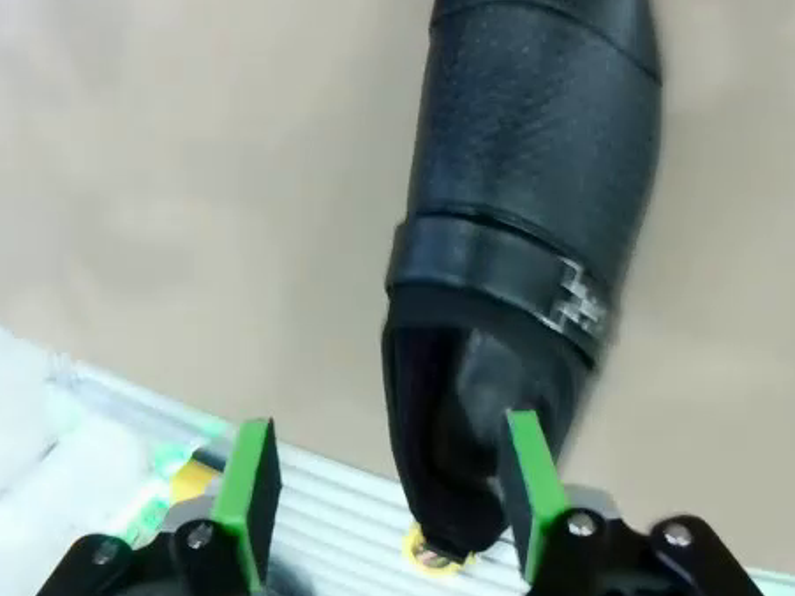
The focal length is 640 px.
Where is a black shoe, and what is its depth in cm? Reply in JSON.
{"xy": [540, 108], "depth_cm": 20.3}
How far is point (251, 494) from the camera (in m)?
0.11
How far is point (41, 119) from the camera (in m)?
0.37
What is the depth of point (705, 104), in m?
0.23
